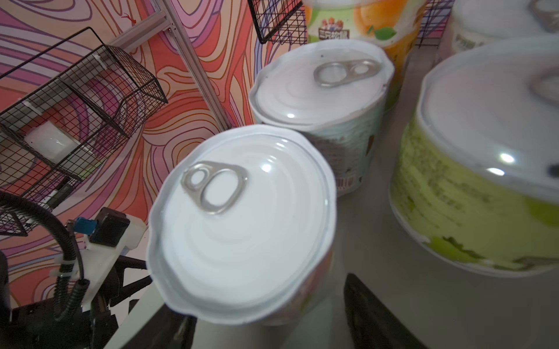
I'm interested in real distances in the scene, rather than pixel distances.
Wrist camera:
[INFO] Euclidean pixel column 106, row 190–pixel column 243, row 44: 0.537 meters.
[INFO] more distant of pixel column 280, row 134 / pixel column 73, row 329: Pixel column 73, row 329.
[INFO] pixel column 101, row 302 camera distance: 0.209 meters.
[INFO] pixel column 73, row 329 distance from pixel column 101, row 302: 0.028 meters.
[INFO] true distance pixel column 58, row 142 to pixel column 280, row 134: 0.460 meters.
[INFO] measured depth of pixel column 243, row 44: 0.505 meters.
